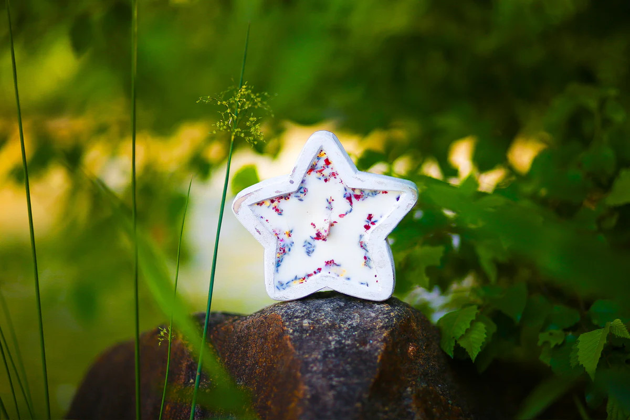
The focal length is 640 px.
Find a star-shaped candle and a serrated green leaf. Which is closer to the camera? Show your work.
Star-shaped candle: pixel (326, 224), depth ~ 51.9 cm
Serrated green leaf: pixel (591, 348), depth ~ 44.3 cm
Comparison: 44.3 < 51.9
Closer to the camera: serrated green leaf
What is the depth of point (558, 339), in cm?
49.0
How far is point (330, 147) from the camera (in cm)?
50.8
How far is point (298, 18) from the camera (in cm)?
66.2
